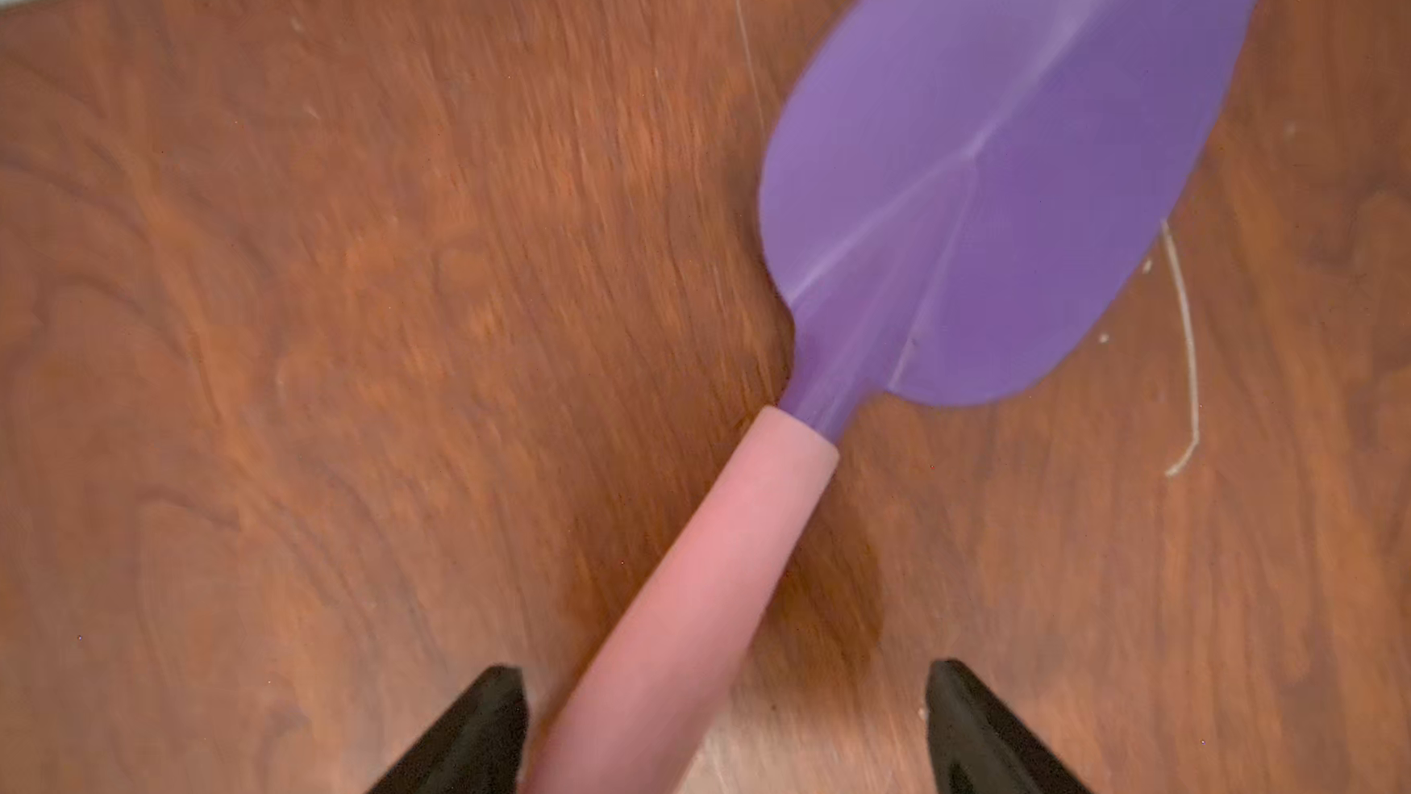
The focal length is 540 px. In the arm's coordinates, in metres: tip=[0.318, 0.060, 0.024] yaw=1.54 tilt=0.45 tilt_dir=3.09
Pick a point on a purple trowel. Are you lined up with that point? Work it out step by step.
Purple trowel: pixel (998, 119)
Where the gripper would land: (733, 699)
Offset right in the image: about 0.053 m
Offset up in the image: about 0.103 m
Image right, in the arm's axes = (cos(yaw), sin(yaw)) = (cos(1.54), sin(1.54)) = (0.031, 1.000)
Image up, in the arm's axes = (-sin(yaw), cos(yaw)) = (-1.000, 0.031)
Move = offset right * image right + offset up * image up = 0.053 * (0.031, 1.000) + 0.103 * (-1.000, 0.031) = (-0.101, 0.056) m
Goal = tip + move = (0.318, 0.060) + (-0.101, 0.056) = (0.217, 0.116) m
Length of the move = sqrt((-0.101)^2 + 0.056^2) = 0.115 m
Lined up (within 0.02 m)? 0.115 >= 0.02, so no
